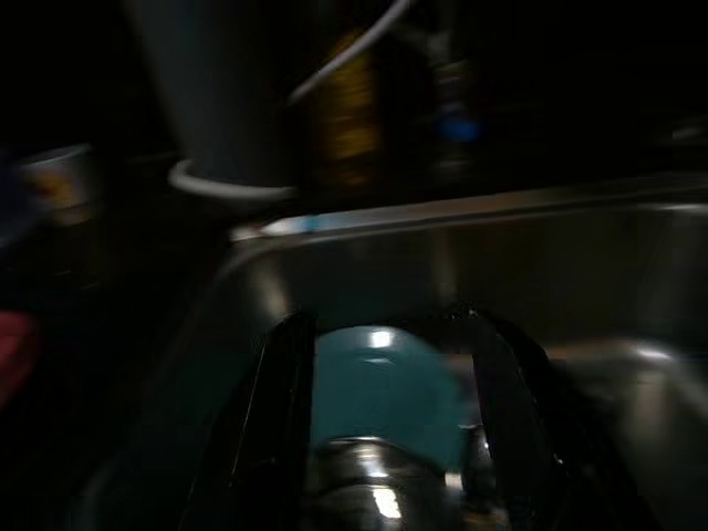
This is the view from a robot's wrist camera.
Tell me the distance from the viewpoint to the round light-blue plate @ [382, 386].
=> approximately 46.7 cm
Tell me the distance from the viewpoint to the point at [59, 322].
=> approximately 33.1 cm
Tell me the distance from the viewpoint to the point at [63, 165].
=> approximately 50.3 cm
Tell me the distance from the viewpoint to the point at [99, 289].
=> approximately 37.0 cm
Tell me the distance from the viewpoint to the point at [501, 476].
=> approximately 7.8 cm
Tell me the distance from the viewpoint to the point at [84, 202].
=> approximately 53.0 cm
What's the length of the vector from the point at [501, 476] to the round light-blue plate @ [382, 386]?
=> approximately 40.1 cm
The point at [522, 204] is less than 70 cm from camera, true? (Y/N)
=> Y
